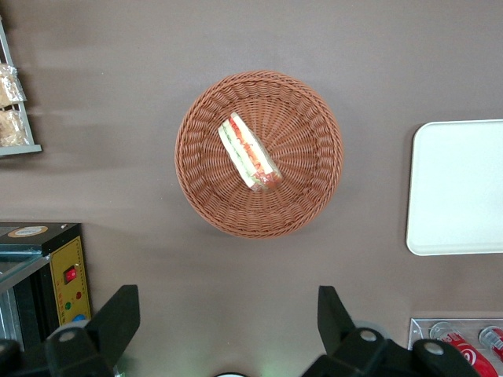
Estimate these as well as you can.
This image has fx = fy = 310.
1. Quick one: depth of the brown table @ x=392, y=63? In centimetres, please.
54.6
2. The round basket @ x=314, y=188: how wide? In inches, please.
11.4
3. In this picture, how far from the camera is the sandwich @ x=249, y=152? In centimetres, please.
48.4
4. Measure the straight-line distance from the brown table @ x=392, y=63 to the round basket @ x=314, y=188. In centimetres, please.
26.6
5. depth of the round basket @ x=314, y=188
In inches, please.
22.3
